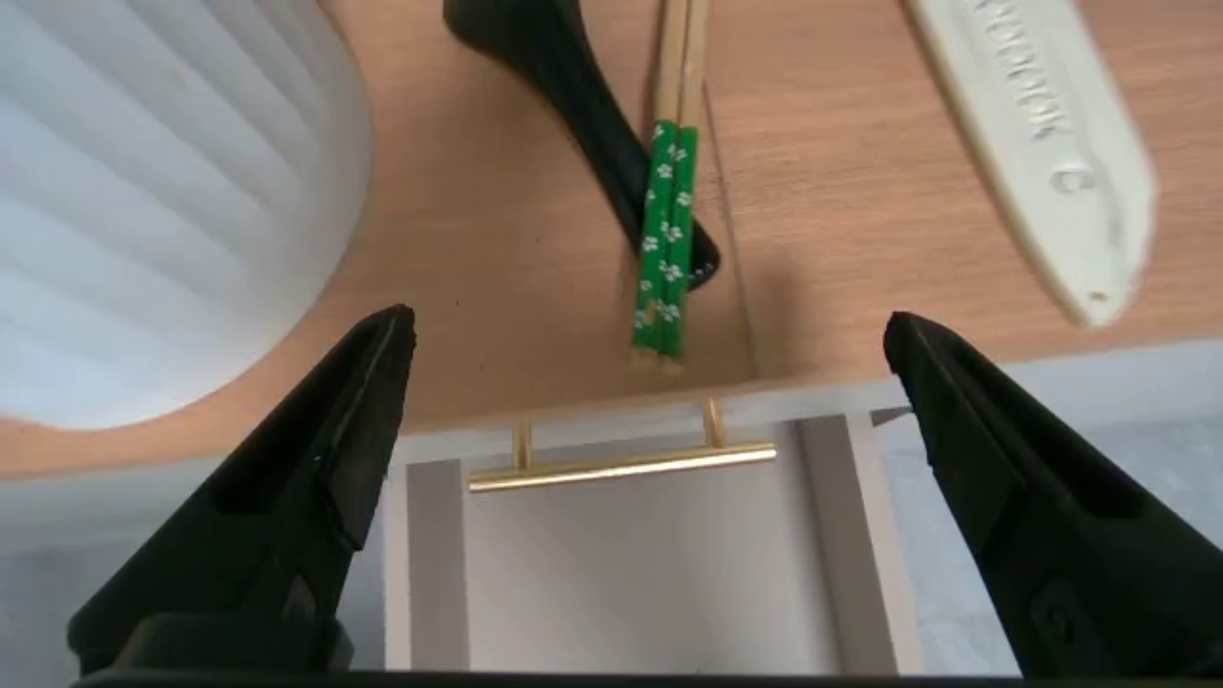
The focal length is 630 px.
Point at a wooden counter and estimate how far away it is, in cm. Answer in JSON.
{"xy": [822, 230], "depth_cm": 21.1}
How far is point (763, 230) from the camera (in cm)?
21.2
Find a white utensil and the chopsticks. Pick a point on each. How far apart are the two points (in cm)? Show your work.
White utensil: pixel (1042, 134), depth ≈ 20.8 cm
Chopsticks: pixel (669, 211), depth ≈ 19.5 cm
Offset across the image ≈ 13.0 cm
Depth offset = 20.8 - 19.5 = 1.3 cm
Total distance = √(offset across the image² + depth offset²) = √(13.0² + 1.3²) = 13.1 cm
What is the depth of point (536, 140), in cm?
22.5
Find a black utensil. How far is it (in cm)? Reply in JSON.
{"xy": [574, 96], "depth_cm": 20.4}
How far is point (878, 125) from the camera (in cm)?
22.4
